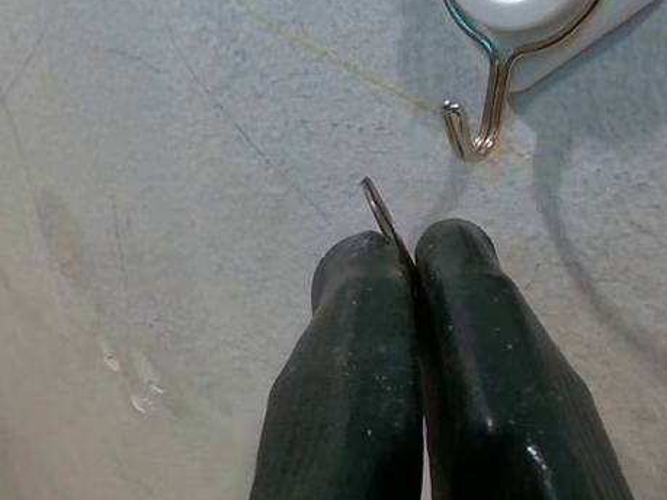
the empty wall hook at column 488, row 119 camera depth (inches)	5
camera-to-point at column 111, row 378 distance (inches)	13
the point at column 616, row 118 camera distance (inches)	4
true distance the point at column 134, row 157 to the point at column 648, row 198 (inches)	7
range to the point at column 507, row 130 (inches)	5
